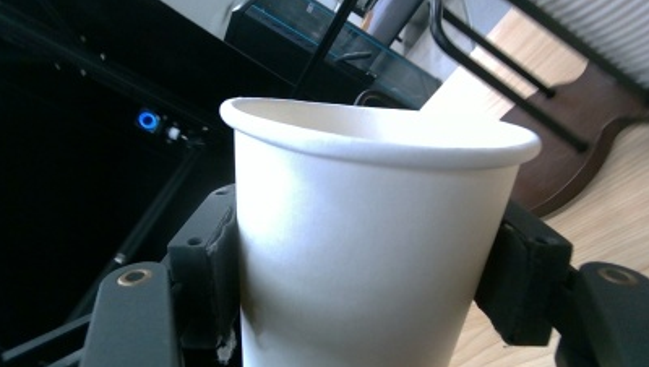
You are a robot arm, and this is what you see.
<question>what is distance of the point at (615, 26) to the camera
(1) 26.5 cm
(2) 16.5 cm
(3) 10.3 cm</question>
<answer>2</answer>
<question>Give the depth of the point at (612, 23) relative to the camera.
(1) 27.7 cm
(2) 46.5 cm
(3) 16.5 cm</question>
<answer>3</answer>
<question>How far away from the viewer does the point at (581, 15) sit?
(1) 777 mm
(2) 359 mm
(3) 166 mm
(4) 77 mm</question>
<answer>3</answer>
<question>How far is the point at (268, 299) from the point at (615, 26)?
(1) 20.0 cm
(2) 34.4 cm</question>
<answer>1</answer>
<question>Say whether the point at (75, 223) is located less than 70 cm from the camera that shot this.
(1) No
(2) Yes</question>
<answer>1</answer>
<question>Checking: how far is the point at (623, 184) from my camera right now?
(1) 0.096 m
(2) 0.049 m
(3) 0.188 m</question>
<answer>3</answer>
